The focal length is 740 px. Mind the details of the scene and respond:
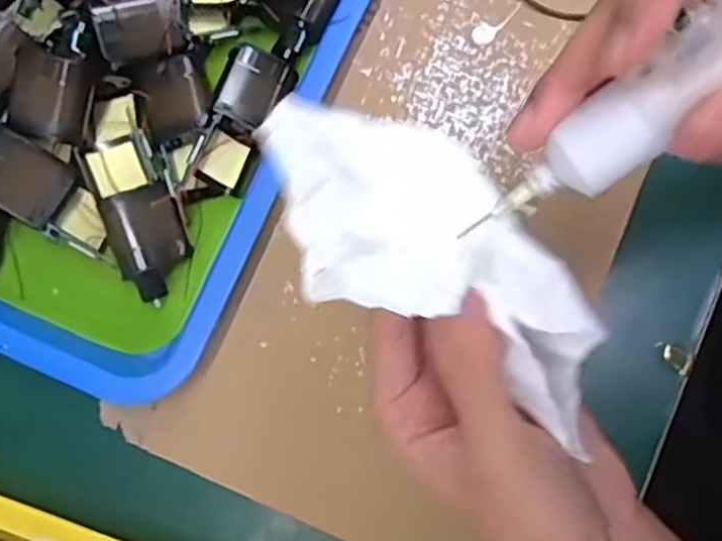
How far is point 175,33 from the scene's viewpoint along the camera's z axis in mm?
396

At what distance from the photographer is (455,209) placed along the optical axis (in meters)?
0.229

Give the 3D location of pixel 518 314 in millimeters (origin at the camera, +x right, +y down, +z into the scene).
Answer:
(49, 14, 230)

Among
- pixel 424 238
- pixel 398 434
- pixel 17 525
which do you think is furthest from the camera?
pixel 17 525

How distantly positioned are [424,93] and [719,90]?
0.810 ft

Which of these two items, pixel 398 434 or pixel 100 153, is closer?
pixel 398 434

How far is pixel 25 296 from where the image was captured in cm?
41.1

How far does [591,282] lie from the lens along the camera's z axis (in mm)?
410

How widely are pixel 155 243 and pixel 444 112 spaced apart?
0.573ft

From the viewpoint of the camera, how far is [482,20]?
1.399 feet

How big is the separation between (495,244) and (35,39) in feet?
0.951

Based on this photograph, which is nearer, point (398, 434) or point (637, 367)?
point (398, 434)

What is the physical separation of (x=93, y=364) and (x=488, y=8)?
0.959 ft

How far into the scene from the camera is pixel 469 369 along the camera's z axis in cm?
23.7

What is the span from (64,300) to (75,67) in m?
0.122

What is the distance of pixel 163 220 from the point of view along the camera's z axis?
0.394 meters

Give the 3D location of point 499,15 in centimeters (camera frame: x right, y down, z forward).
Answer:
(8.0, -14.7, 42.7)

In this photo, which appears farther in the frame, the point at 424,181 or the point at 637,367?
the point at 637,367

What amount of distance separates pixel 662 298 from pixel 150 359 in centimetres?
27.7

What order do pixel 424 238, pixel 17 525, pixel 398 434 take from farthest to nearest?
pixel 17 525
pixel 398 434
pixel 424 238

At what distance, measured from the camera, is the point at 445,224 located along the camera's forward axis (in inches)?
8.97

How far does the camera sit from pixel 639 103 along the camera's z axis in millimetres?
197

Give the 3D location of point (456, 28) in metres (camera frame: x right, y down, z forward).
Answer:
(0.056, -0.140, 0.429)
